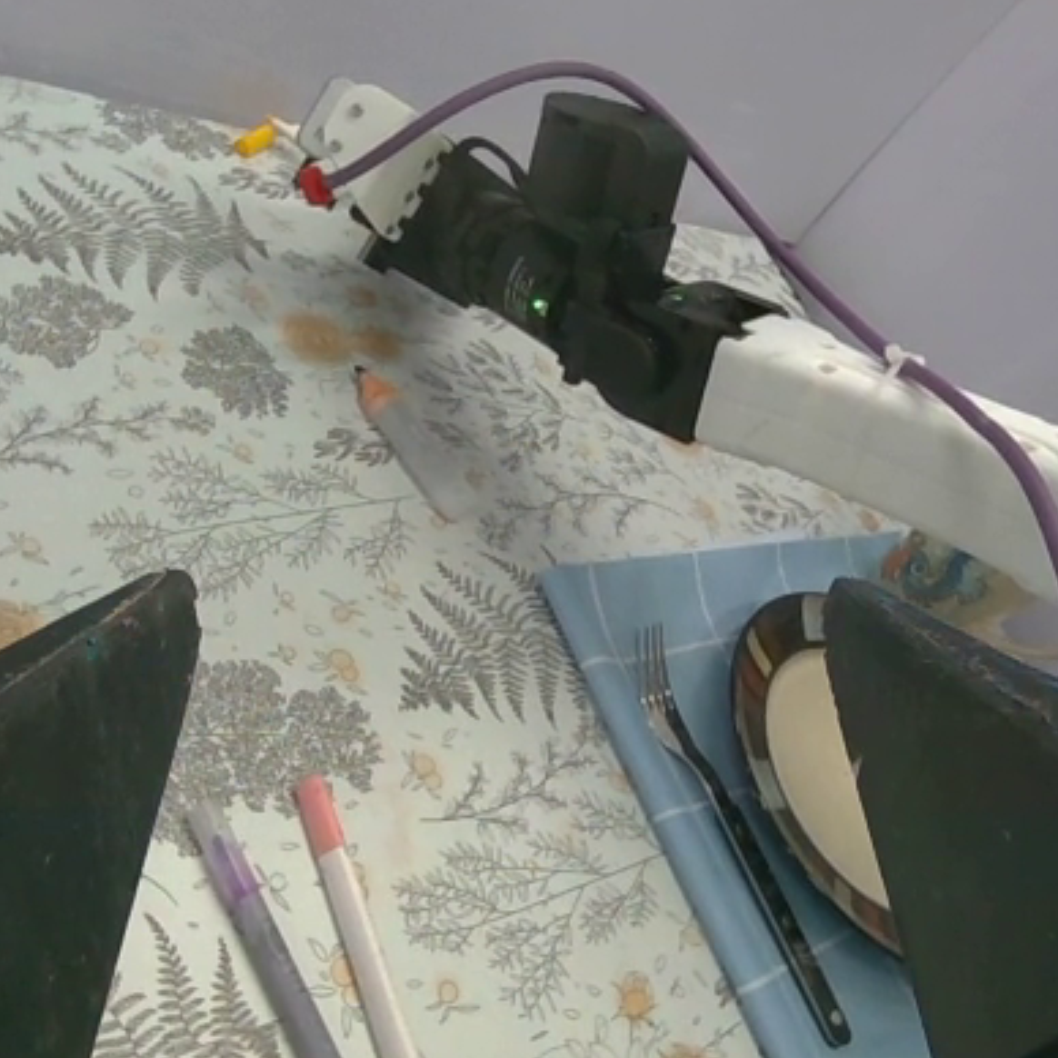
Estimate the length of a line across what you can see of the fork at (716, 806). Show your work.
Real size ≈ 20.8 cm
Endpoints: (638, 641), (829, 1043)
Size in the image = √((829 - 638)² + (1043 - 641)²) = 445 px
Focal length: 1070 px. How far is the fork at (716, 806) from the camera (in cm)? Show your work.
Distance from the camera = focal length · real size / size in the image = 1070 · 20.8 / 445 = 50.0 cm
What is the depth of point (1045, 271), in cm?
83.2
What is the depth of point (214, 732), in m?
0.429
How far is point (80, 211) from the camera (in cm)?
56.5
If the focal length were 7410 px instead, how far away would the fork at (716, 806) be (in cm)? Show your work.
Distance from the camera = focal length · real size / size in the image = 7410 · 20.8 / 445 = 346.4 cm
